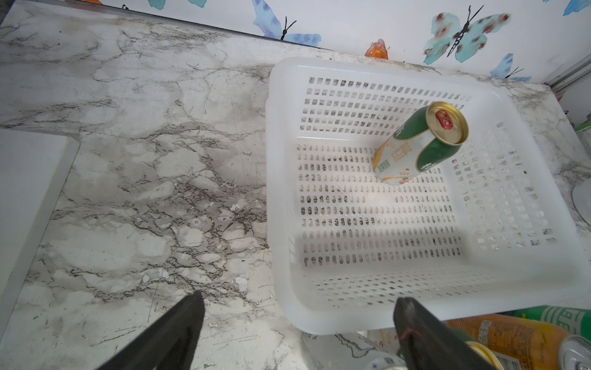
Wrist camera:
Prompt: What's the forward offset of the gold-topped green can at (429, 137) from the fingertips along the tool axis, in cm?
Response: 16.4 cm.

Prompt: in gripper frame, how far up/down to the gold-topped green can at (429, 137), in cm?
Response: 3.2 cm up.

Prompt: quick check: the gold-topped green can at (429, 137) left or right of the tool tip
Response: Right.

